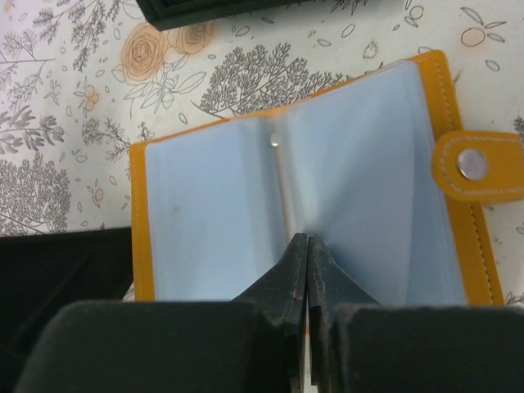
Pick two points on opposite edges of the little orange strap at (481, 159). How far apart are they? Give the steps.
True size: about 2.3 cm
Endpoints: (481, 131), (481, 202)
Size in the image = 202 - 131 = 71 px
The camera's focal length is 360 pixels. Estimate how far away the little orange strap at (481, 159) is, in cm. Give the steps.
Depth = focal length * true size / size in the image = 360 * 2.3 / 71 = 11.7 cm
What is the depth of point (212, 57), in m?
0.193
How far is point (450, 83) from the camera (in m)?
0.131
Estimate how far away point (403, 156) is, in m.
0.130
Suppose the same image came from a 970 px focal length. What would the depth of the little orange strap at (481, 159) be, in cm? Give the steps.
Depth = focal length * true size / size in the image = 970 * 2.3 / 71 = 31.4 cm
